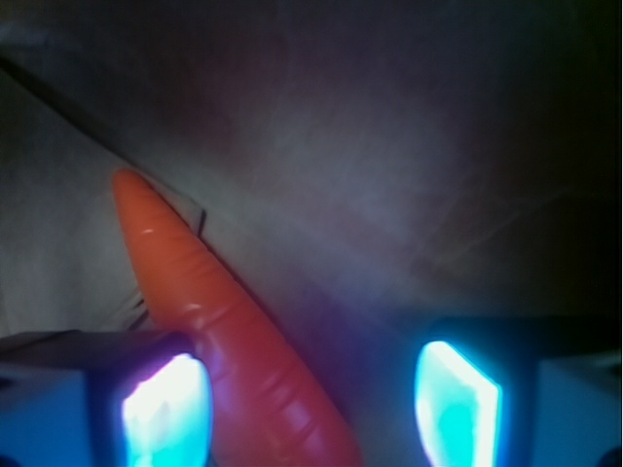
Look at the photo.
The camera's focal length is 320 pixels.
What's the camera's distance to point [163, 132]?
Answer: 8.6 cm
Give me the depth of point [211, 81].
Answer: 8.3 cm
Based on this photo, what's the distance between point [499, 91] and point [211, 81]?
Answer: 7.4 cm
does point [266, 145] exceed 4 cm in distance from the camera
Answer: yes
